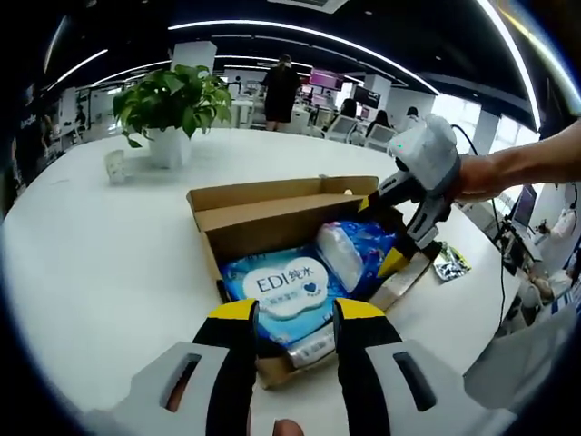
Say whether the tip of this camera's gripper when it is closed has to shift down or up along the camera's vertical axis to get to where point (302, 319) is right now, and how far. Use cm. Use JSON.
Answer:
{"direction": "down", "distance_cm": 6.1}

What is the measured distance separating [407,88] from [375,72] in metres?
1.30

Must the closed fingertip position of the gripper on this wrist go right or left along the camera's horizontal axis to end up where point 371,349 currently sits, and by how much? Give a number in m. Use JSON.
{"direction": "right", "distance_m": 0.032}

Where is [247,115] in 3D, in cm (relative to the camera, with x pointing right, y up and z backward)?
(-84.8, 169.9, -284.5)

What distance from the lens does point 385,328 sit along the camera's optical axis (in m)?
0.07

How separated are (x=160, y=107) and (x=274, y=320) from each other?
0.49 metres

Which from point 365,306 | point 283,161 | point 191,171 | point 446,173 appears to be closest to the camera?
point 365,306

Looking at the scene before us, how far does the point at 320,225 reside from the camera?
0.28m

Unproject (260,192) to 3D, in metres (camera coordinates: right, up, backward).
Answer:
(-0.071, 0.048, -0.366)

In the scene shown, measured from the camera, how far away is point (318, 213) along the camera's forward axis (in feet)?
0.86

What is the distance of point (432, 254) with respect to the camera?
0.783 feet

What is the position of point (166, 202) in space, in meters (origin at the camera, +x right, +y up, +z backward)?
(-0.277, 0.031, -0.337)

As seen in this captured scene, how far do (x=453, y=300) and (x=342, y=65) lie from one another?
7.22m

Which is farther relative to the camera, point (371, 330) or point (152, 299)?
point (152, 299)

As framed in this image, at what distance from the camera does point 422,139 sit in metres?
0.15

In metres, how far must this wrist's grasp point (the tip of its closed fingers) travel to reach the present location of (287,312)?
0.09

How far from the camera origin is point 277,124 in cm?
264.2

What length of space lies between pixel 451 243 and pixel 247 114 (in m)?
3.28

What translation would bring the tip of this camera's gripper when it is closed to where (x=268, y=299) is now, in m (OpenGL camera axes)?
(-0.030, -0.040, -0.073)

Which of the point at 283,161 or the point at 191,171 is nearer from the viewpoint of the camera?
the point at 191,171

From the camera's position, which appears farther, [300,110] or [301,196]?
[300,110]

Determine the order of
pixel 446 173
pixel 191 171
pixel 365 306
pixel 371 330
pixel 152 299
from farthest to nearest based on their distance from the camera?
pixel 191 171
pixel 152 299
pixel 446 173
pixel 365 306
pixel 371 330

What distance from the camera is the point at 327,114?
123.44 inches

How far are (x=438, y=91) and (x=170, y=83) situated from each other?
269.92 inches

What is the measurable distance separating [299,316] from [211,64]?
6382 mm

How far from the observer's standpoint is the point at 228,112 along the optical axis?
493 mm

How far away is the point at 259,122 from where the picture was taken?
2.81 m
